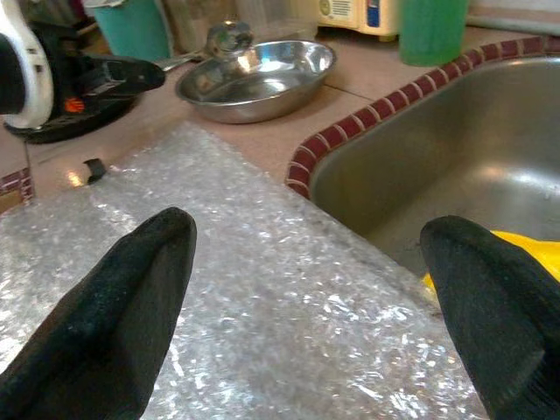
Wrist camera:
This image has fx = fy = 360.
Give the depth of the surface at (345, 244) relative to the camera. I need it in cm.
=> about 16.8 cm
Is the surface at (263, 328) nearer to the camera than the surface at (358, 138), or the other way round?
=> the surface at (263, 328)
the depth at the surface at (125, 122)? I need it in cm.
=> about 38.6 cm
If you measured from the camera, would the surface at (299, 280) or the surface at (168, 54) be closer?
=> the surface at (299, 280)
